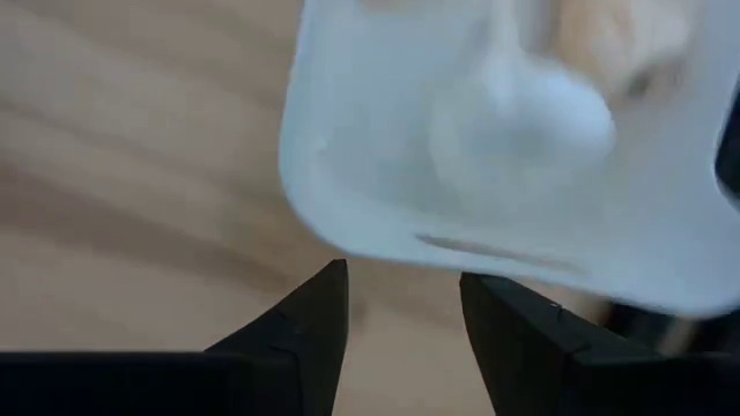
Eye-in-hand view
* **the white basket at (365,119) lateral side vs the fingertips:** left
* **the white basket forward offset from the fingertips along the gripper's pointing direction:** 6.2 cm
* **Wrist-cam up/down from the gripper's centerline toward the white basket:** up
